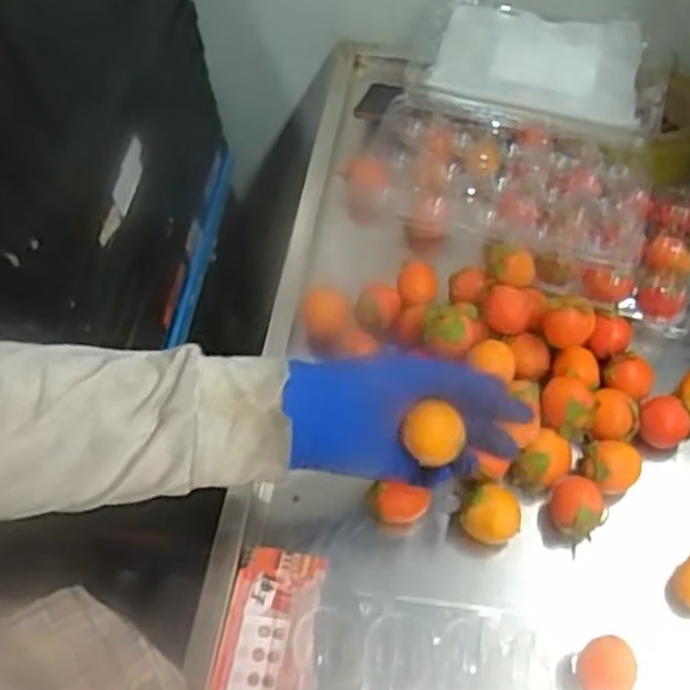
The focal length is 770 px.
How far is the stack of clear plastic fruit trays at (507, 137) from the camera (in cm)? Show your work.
Endpoints: (354, 162), (646, 214)
Physical span: about 27.9 cm
Apparent span = sqrt((646 - 354)^2 + (214 - 162)^2) = 297 px
Distance from the camera = focal length * physical span / apparent span = 770 * 27.9 / 297 = 72.3 cm
